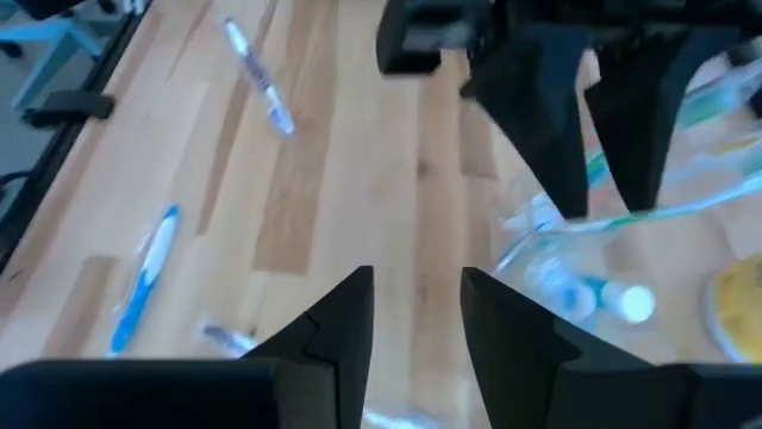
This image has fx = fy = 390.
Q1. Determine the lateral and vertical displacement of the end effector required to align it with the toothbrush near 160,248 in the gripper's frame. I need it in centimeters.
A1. Left 19 centimeters; down 8 centimeters.

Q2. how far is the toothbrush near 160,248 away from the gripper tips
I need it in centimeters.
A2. 27 centimeters.

